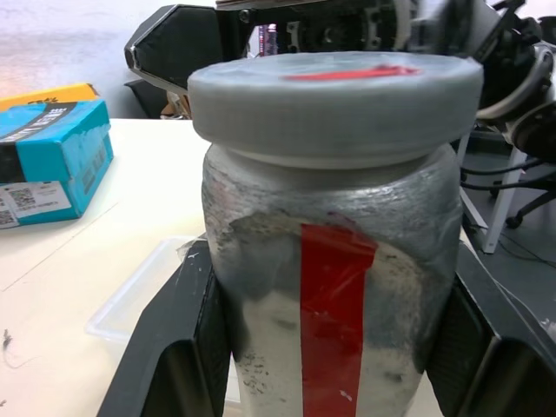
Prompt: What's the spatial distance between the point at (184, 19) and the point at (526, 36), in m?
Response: Somewhere around 0.251 m.

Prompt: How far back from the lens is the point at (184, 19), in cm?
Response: About 11.6 cm from the camera.

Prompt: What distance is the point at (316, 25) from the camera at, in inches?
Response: Roughly 4.9 in from the viewpoint.

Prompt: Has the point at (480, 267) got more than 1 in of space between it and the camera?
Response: yep

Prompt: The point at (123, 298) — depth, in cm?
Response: 26.0 cm.

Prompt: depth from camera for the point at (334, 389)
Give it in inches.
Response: Its depth is about 2.8 in.

